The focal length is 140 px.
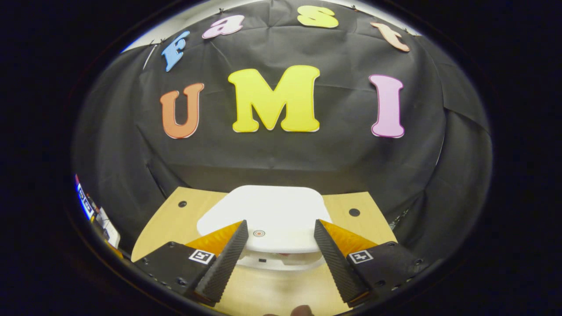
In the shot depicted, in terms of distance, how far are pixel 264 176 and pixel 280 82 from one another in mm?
442

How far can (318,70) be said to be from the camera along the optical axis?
0.394 metres

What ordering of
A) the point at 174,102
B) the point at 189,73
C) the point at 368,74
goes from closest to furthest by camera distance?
1. the point at 368,74
2. the point at 189,73
3. the point at 174,102

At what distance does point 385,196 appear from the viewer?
601mm

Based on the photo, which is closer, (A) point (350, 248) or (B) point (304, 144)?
(A) point (350, 248)

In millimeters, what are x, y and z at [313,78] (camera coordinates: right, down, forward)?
(112, -349, 410)

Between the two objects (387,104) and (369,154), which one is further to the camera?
(369,154)

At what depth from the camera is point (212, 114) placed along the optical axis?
1.651 feet

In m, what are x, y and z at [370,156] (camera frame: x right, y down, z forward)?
(0.372, -0.034, 0.510)

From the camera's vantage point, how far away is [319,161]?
54.9 cm

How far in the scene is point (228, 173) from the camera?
61.5cm

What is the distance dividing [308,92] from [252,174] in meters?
0.446

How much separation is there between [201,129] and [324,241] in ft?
2.086

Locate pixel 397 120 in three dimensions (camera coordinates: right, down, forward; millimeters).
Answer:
(460, -195, 393)

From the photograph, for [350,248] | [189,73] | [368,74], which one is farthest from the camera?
[189,73]

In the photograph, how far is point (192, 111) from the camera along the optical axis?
0.498 metres

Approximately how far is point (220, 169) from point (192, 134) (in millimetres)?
234

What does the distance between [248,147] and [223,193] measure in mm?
321

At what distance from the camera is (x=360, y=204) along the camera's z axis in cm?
57.1

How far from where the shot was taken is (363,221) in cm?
47.6

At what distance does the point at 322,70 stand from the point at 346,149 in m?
0.361

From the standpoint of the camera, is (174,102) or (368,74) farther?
(174,102)

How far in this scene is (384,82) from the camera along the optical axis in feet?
1.120
